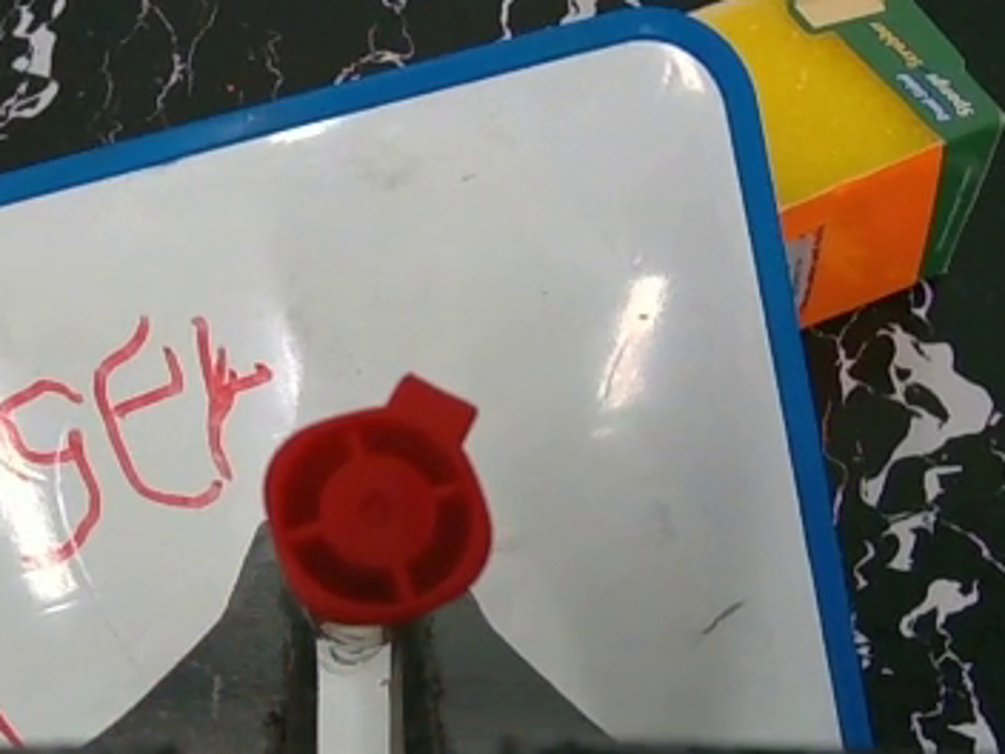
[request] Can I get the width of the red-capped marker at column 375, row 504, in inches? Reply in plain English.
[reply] The true width of the red-capped marker at column 375, row 504 is 0.6 inches.
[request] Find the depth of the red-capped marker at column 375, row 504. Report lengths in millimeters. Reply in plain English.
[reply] The depth of the red-capped marker at column 375, row 504 is 82 millimeters.
